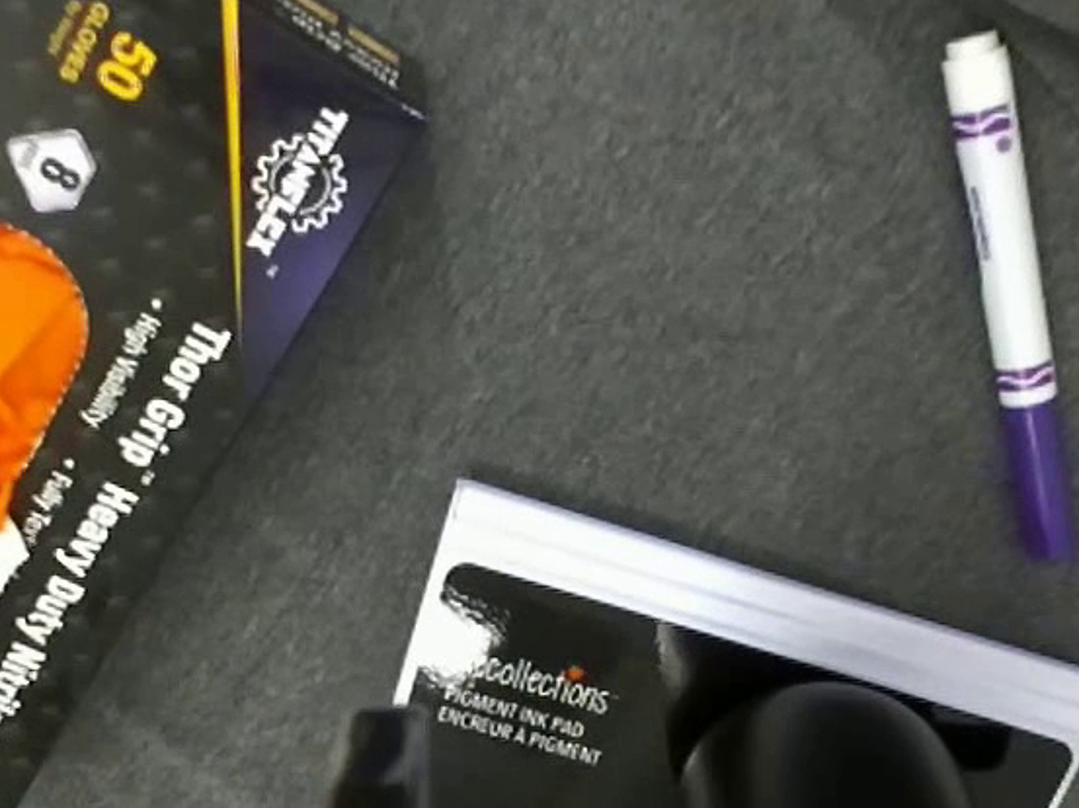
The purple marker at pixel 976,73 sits 34 centimetres from the camera.
